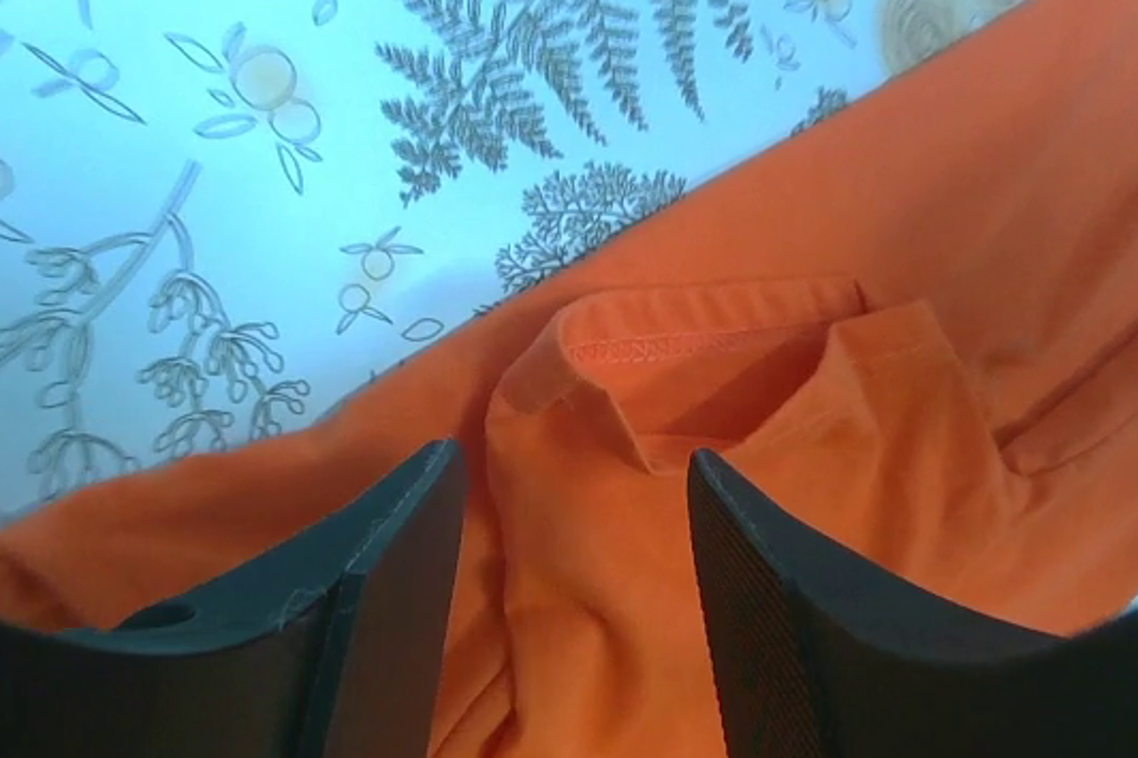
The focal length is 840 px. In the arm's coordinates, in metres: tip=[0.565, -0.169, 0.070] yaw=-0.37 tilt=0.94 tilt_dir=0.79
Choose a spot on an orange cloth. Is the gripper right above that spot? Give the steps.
Orange cloth: pixel (1042, 206)
Going straight down, the gripper lands at: (498, 441)
Offset right in the image ≈ 0.203 m
Offset up in the image ≈ 0.066 m
Image right, in the arm's axes = (cos(yaw), sin(yaw)) = (cos(-0.37), sin(-0.37)) = (0.932, -0.362)
Image up, in the arm's axes = (-sin(yaw), cos(yaw)) = (0.362, 0.932)
Move = offset right × image right + offset up × image up = 0.203 × (0.932, -0.362) + 0.066 × (0.362, 0.932) = (0.213, -0.012) m
New position = tip + move = (0.565, -0.169) + (0.213, -0.012) = (0.778, -0.181) m
Length of the move = √(0.213² + (-0.012)²) = 0.213 m
Lined up (within 0.02 m)? 0.213 ≥ 0.02, so no
